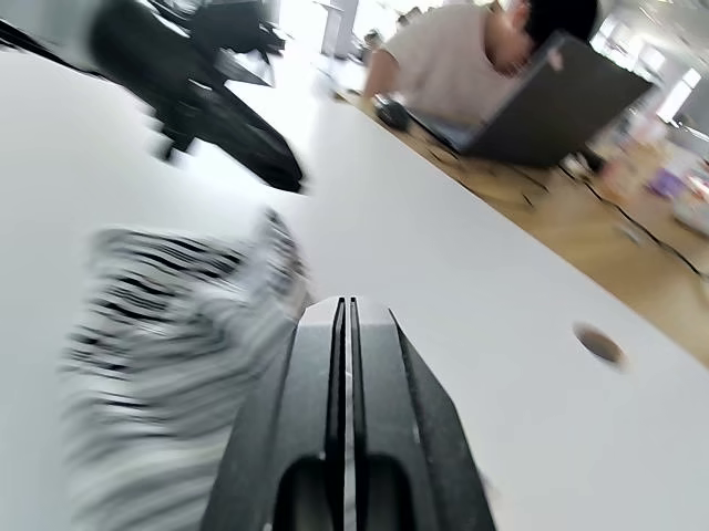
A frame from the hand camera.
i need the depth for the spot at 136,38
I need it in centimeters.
20.0
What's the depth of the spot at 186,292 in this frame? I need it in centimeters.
22.2
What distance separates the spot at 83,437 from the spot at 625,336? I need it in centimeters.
46.5
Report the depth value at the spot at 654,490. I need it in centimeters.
22.3
